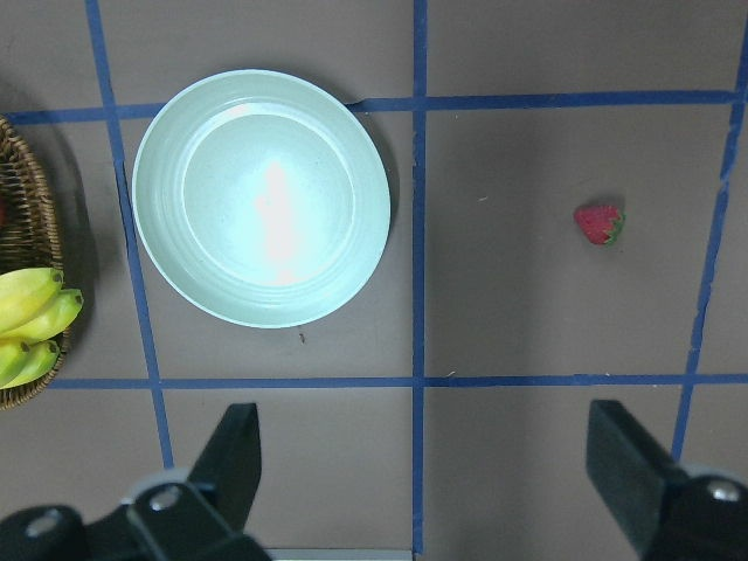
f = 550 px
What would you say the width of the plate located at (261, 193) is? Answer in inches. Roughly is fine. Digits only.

8

